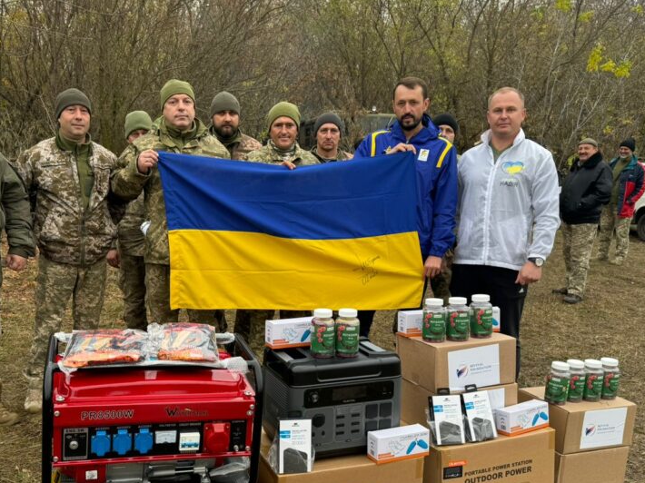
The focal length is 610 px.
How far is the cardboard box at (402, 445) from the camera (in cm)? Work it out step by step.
Edge pixels: (366, 448), (429, 438)
Real span ≈ 27.3 cm
Span in the image = √((429 - 366)² + (448 - 438)²) = 64 px
Distance = focal length · real span / span in the image = 610 · 27.3 / 64 = 260.2 cm
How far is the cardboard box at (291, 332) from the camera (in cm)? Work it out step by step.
Edge pixels: (264, 335), (311, 331)
Real span ≈ 21.7 cm
Span in the image = √((311 - 264)² + (335 - 331)²) = 47 px
Distance = focal length · real span / span in the image = 610 · 21.7 / 47 = 281.6 cm
